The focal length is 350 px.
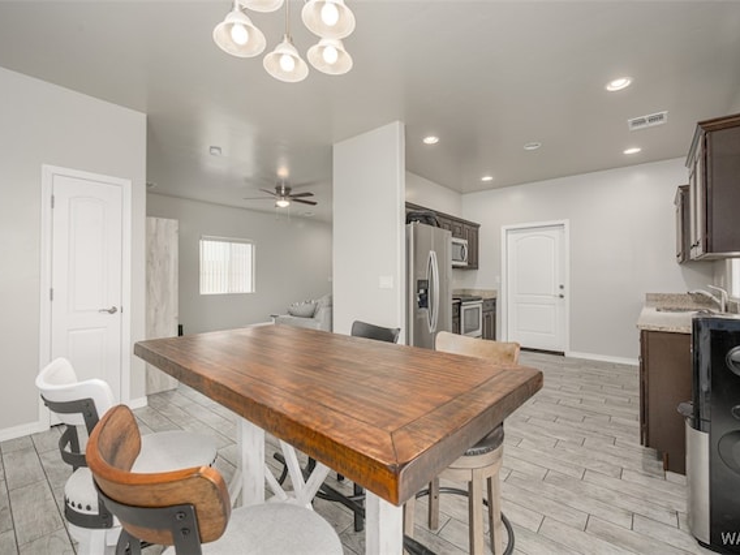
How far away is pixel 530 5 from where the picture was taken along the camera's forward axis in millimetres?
2006

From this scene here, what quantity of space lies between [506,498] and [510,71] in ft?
9.66

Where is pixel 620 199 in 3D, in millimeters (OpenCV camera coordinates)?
(3592, -1107, 4854)

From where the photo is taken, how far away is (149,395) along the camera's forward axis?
3674mm

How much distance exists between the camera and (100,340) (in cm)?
313

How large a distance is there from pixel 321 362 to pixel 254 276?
717cm

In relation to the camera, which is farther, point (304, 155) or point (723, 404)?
point (304, 155)

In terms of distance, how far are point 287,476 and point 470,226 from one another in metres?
4.89

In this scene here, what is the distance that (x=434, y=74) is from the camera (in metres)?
2.72

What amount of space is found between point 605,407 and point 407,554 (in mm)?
2762

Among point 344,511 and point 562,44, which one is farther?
point 562,44

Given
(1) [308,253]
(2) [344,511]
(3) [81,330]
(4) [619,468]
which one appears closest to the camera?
(2) [344,511]

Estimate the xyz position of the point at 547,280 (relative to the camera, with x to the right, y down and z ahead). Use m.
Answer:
(2.91, 0.06, 5.57)

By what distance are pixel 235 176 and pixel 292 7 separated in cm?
387

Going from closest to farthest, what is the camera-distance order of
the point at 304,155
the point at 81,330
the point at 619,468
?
1. the point at 619,468
2. the point at 81,330
3. the point at 304,155

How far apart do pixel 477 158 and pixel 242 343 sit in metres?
3.94

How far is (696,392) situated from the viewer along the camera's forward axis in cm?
158

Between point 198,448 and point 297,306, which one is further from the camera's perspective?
point 297,306

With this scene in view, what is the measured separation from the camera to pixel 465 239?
5788 mm

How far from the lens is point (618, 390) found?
3698 millimetres

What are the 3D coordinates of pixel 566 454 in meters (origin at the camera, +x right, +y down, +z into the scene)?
(1.37, 1.23, 2.38)

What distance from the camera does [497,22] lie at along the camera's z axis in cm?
215

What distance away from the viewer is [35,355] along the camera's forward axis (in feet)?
9.26
